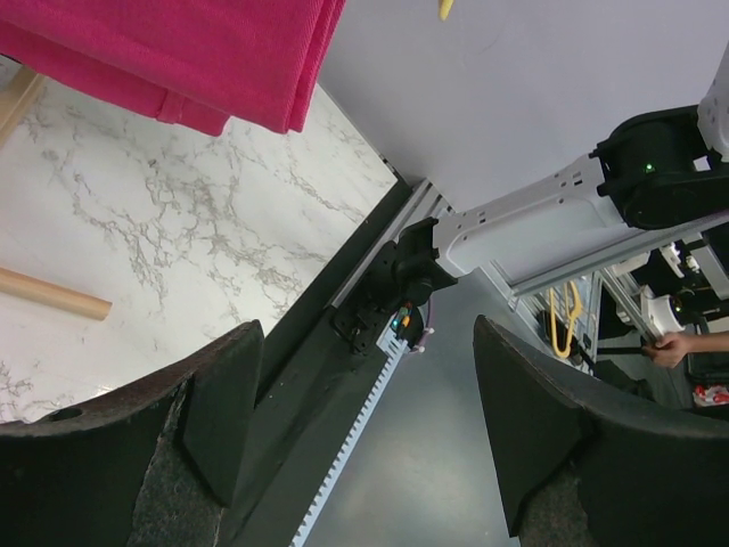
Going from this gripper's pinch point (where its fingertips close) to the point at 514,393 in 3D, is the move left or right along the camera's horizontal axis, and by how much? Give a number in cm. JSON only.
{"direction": "right", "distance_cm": 3.6}

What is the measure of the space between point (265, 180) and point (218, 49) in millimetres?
310

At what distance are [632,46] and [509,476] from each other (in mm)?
690

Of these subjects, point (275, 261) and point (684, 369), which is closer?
point (275, 261)

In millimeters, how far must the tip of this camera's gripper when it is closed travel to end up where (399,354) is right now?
502

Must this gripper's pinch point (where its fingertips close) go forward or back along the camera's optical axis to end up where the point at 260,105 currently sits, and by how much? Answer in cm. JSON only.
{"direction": "forward", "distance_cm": 17.4}

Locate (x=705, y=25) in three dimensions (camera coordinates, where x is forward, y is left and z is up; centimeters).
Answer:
(56.0, -42.3, 31.5)

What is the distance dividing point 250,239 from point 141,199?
0.13 meters

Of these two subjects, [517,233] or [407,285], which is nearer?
[517,233]

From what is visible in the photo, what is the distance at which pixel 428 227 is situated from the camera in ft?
1.82

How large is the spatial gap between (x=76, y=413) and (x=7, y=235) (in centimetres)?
41.4

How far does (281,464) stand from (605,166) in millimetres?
442

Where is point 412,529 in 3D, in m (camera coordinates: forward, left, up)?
(0.546, -0.052, -0.313)

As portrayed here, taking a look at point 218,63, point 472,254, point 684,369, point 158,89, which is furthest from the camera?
point 684,369

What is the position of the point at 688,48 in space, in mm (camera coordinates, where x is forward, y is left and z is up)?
(580, -417, 297)

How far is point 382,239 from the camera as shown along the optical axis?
2.340ft

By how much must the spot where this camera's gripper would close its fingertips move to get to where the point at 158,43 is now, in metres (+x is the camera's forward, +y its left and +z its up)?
(0.139, 0.137, 0.169)

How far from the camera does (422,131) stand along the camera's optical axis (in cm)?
80.2

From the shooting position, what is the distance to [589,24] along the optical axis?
23.80 inches

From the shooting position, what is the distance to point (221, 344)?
0.389ft

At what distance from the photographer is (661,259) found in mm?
1276

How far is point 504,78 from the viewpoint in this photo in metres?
0.69

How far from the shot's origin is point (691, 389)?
3.81m

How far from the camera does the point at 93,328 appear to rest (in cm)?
40.5

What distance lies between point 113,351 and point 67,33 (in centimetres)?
26.2

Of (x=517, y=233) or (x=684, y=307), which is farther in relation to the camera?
(x=684, y=307)

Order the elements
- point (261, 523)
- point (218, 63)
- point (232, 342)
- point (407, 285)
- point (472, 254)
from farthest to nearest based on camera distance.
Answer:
point (407, 285) → point (472, 254) → point (261, 523) → point (218, 63) → point (232, 342)
